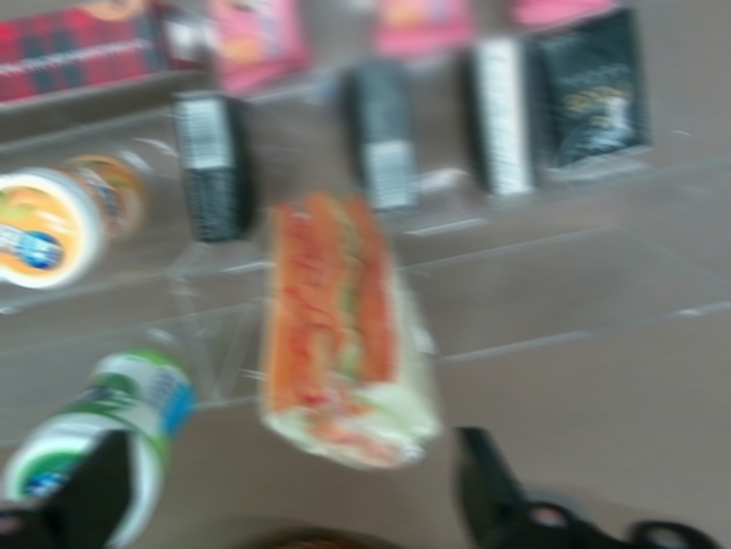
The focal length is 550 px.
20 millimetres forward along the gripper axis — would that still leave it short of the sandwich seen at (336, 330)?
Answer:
yes
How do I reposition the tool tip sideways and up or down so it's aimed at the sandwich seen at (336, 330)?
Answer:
10 millimetres right, 18 millimetres up
